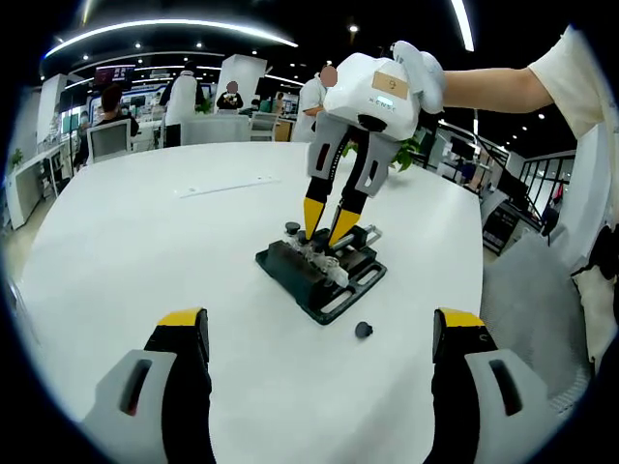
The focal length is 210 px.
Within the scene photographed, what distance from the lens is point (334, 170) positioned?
0.639 feet

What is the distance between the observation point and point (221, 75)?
12.152 ft

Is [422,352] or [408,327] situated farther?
[408,327]

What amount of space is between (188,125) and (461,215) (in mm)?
1497

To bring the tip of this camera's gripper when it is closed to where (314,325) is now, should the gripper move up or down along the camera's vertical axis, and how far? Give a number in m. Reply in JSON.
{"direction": "down", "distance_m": 0.048}

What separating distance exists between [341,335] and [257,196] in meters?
0.35

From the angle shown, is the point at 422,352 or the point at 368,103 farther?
the point at 422,352

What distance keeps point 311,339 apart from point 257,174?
51.6 centimetres

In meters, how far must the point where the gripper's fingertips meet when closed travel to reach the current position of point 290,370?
0.08

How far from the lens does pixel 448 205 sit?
74.9cm

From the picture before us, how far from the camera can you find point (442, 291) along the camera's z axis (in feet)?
0.91

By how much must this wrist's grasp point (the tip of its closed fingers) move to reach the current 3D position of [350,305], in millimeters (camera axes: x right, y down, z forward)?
(38, 38, 114)

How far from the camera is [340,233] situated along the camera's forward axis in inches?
8.31

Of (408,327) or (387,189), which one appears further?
(387,189)

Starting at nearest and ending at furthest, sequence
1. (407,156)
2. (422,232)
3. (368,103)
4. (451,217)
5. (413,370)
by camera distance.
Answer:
(368,103) < (413,370) < (422,232) < (451,217) < (407,156)

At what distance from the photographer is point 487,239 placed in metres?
1.96

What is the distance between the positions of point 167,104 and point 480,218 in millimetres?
2676

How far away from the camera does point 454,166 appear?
3.46 meters

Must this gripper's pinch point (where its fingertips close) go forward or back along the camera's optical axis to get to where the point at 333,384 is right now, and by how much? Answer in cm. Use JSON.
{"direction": "forward", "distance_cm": 2.7}

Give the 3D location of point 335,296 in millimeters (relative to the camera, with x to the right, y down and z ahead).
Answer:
(23, 87, 240)

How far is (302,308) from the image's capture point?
0.706 feet

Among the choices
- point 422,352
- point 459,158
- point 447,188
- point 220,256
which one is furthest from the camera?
point 459,158

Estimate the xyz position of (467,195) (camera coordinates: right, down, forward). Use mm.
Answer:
(1057, -209, 1132)

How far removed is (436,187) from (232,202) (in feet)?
3.58

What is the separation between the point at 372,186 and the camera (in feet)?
0.63

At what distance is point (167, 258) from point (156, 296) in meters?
0.07

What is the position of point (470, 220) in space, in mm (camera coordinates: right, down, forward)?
(625, -19, 656)
